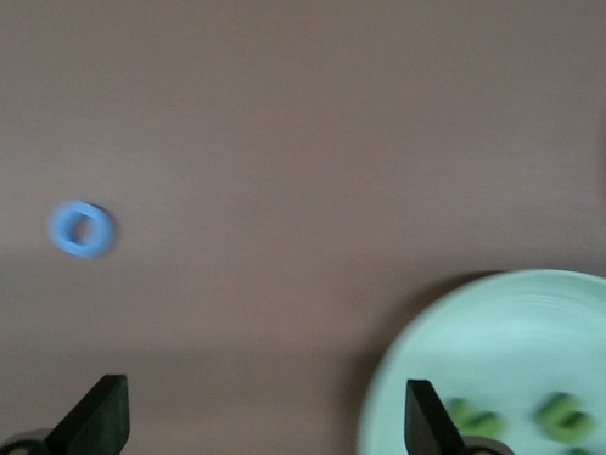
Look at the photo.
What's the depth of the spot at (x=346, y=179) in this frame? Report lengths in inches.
11.1 inches.
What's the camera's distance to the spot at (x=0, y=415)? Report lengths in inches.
10.9 inches.
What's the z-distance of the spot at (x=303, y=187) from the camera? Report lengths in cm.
28.2 centimetres.
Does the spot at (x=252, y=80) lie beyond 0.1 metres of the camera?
Yes.
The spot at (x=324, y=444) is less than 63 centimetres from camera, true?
Yes.
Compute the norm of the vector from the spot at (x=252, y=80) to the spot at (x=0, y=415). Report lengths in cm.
25.1 centimetres.
